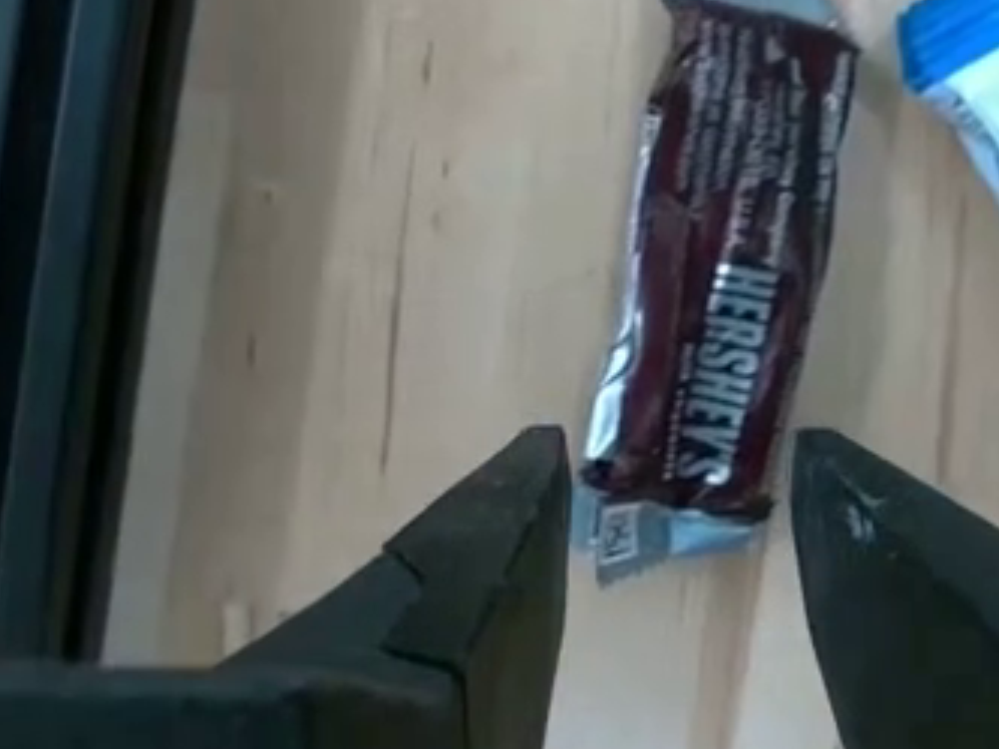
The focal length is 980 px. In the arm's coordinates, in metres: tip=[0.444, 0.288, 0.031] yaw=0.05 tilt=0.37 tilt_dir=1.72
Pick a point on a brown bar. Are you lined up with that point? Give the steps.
Brown bar: at (720, 374)
Where the gripper would land: (684, 453)
Offset right in the image ≈ 0.005 m
Offset up in the image ≈ 0.011 m
Image right, in the arm's axes = (cos(yaw), sin(yaw)) = (cos(0.05), sin(0.05)) = (0.999, 0.050)
Image up, in the arm's axes = (-sin(yaw), cos(yaw)) = (-0.050, 0.999)
Move = offset right · image right + offset up · image up = 0.005 · (0.999, 0.050) + 0.011 · (-0.050, 0.999) = (0.004, 0.011) m
Goal = tip + move = (0.444, 0.288) + (0.004, 0.011) = (0.448, 0.299) m
Length of the move = √(0.004² + 0.011²) = 0.012 m
Lined up (within 0.02 m)? 0.012 < 0.02, so yes
